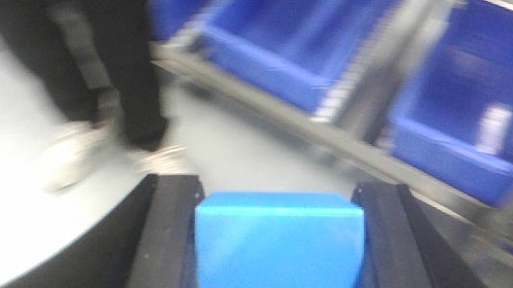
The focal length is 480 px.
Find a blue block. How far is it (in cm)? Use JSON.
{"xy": [279, 256], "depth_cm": 9.8}
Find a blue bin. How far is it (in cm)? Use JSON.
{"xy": [490, 97], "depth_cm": 116.3}
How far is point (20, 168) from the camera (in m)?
1.256
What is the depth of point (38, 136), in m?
1.330
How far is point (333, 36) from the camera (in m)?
1.364
